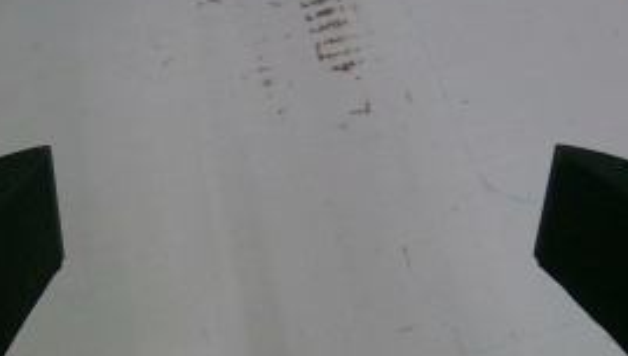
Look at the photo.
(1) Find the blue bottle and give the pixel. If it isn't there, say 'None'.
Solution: None
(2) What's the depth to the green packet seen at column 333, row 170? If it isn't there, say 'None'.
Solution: None
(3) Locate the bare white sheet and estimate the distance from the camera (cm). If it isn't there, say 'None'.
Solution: column 226, row 265, 29.4 cm
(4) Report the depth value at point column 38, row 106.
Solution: ~29.9 cm.
